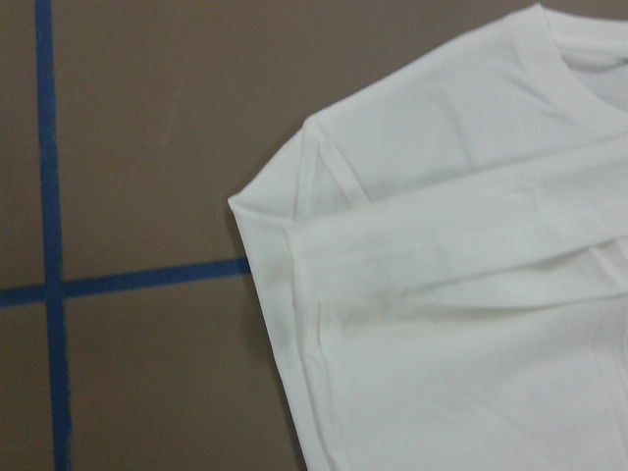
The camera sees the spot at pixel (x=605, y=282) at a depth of 21.6 centimeters.
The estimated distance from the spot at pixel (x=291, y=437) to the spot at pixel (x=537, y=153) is 17.6 centimeters.
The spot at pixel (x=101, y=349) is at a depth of 20.1 centimeters.
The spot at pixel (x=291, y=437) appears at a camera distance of 20.2 centimeters.
